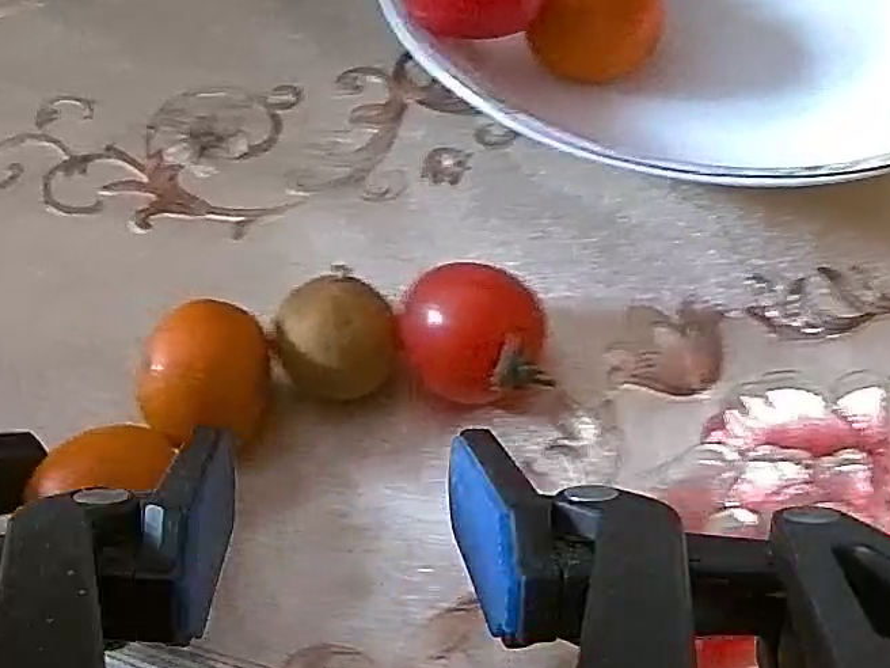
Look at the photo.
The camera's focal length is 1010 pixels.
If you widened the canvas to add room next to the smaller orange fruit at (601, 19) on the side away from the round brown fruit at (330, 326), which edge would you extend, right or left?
Right

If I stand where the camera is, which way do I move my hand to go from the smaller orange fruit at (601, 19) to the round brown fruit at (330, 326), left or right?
Left

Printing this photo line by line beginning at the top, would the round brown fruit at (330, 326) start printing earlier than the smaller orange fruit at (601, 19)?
No

